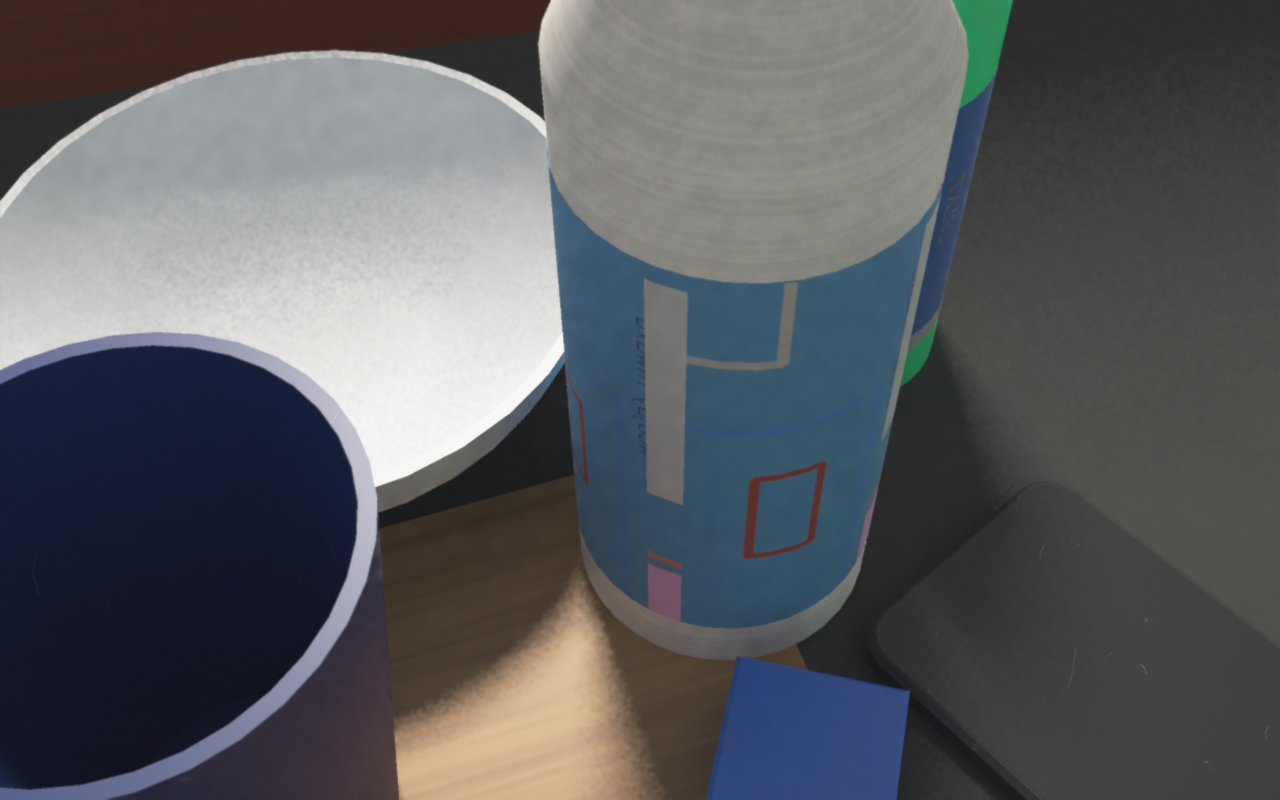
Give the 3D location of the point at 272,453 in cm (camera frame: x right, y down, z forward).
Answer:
(-6.6, 1.0, 25.2)

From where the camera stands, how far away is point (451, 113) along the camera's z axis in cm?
38.5

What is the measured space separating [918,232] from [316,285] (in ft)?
0.689

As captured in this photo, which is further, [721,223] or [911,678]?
[911,678]

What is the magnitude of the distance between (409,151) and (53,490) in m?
0.171

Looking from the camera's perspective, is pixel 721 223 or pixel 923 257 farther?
pixel 923 257

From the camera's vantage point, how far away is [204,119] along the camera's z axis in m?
0.386

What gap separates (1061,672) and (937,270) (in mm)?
101

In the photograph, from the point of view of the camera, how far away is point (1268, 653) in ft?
1.036

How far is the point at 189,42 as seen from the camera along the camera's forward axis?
2.031ft

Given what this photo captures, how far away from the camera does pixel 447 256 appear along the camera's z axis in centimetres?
39.1

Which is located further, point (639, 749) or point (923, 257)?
point (639, 749)

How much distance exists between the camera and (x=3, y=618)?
0.253 m

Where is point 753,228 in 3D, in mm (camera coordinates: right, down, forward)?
(17, -26, 213)

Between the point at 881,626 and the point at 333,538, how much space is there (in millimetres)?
132

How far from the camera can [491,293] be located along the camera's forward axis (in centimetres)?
38.0

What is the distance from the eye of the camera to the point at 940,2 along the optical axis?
0.213m
